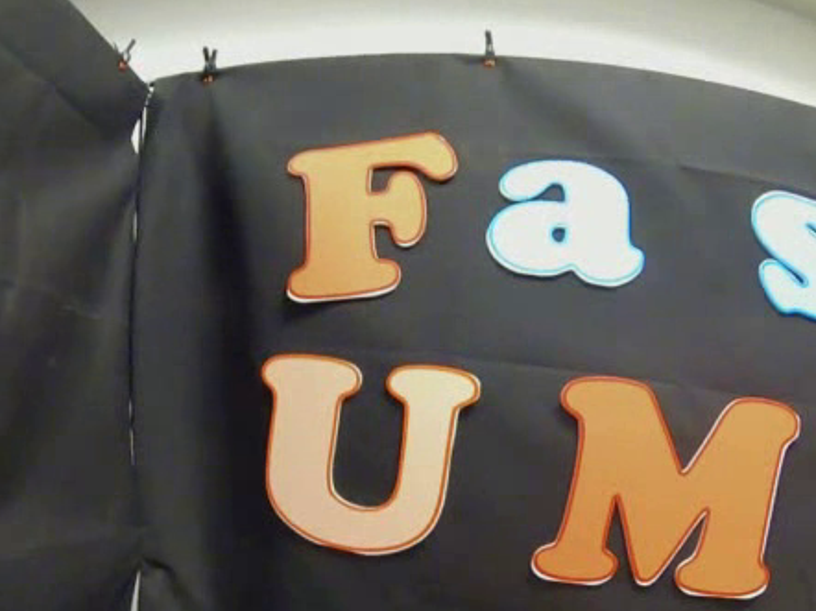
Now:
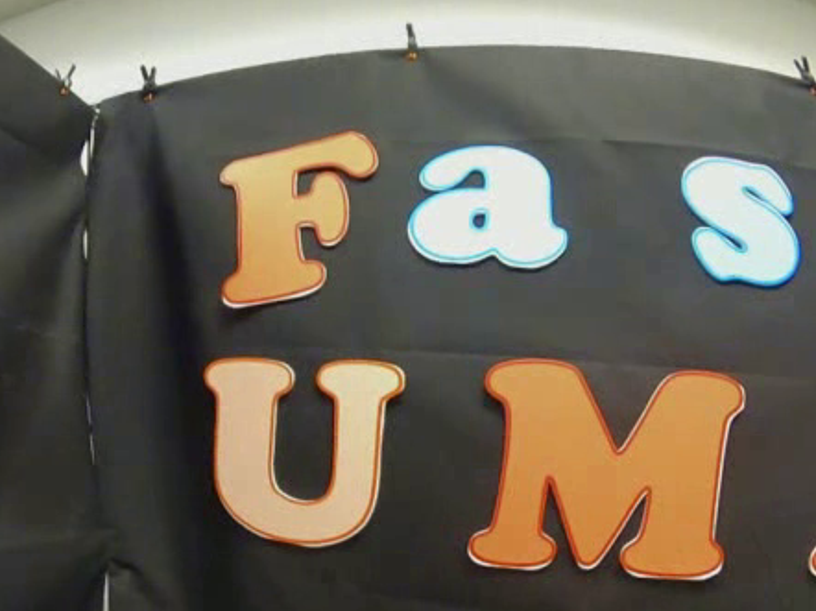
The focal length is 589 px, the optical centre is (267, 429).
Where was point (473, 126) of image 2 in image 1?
[552, 139]
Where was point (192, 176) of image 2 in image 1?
[255, 163]
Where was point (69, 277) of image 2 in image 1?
[118, 258]
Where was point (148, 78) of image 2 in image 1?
[209, 60]
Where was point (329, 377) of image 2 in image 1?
[401, 381]
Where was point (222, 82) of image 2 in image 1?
[289, 70]
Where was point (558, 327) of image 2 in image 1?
[631, 346]
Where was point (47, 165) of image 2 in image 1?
[100, 138]
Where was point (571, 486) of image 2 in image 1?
[636, 504]
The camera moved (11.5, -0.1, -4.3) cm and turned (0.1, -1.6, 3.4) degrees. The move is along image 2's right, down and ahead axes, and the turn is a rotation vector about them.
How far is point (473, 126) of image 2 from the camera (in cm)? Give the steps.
In image 1: (552, 139)
Lens distortion: too large to triangulate
Estimated depth ≈ 78.3 cm
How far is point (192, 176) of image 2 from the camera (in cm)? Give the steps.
In image 1: (255, 163)
Lens distortion: too large to triangulate
Estimated depth ≈ 97.8 cm
